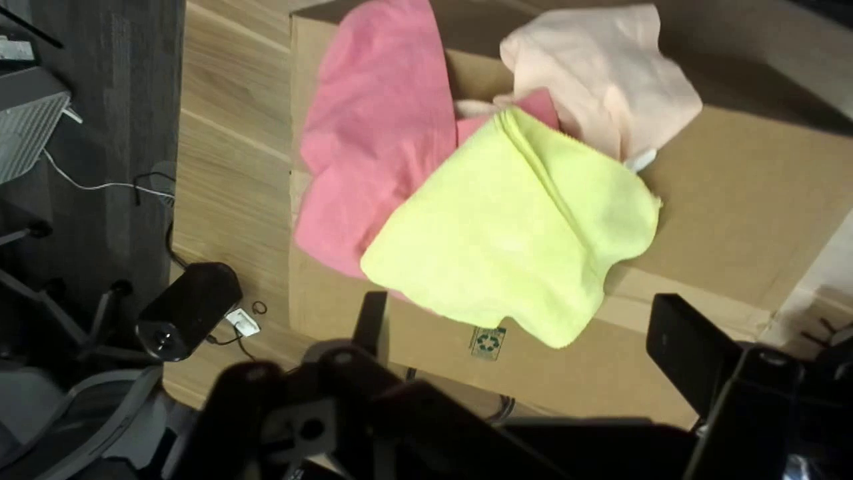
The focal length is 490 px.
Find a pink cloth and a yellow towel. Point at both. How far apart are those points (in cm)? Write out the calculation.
Pink cloth: pixel (380, 139), depth ≈ 36.1 cm
Yellow towel: pixel (502, 244), depth ≈ 35.9 cm
Offset across the image ≈ 11.8 cm
Depth offset = 36.1 - 35.9 = 0.2 cm
Total distance = sqrt(offset across the image^2 + depth offset^2) = sqrt(11.8^2 + 0.2^2) = 11.8 cm
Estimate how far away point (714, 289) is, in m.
0.427
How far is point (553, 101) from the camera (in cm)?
34.5
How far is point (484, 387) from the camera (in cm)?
56.3
